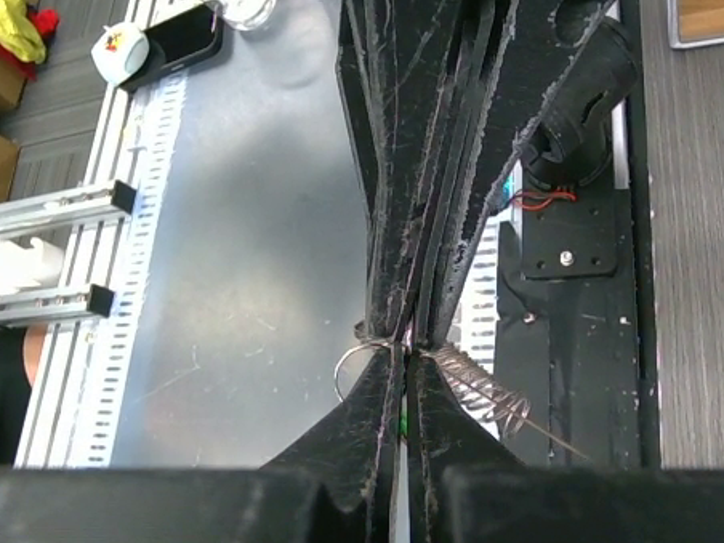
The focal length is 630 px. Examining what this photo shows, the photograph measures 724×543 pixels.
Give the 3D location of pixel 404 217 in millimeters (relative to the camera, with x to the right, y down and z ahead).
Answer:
(9, -11, 127)

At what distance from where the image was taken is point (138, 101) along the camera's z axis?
749 millimetres

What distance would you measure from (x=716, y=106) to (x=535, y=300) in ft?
0.648

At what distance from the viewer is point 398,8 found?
10.4 cm

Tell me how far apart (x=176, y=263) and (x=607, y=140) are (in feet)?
1.365

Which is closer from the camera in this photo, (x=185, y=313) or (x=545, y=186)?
(x=545, y=186)

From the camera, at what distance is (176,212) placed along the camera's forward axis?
25.99 inches

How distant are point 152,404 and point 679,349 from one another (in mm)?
450

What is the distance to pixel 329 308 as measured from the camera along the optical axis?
0.537 metres

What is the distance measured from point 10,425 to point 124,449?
0.857 feet

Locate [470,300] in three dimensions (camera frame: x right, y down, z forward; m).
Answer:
(0.084, 0.022, 0.481)

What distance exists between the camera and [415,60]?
0.110m

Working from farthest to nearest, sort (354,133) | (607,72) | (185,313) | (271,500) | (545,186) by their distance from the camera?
(185,313) > (545,186) > (607,72) > (354,133) > (271,500)

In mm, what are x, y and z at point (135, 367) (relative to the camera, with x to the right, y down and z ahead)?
(-215, 92, 613)

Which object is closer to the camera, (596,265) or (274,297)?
(596,265)

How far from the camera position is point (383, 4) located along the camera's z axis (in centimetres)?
10.4

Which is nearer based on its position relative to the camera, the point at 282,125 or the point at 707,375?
the point at 707,375

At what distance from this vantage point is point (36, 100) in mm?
2352

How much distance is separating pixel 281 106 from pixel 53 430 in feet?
1.281

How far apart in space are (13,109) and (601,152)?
246.7 cm

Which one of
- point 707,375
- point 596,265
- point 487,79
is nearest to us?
point 487,79

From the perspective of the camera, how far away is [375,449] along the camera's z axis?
0.086 meters

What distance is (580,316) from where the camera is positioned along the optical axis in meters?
0.439
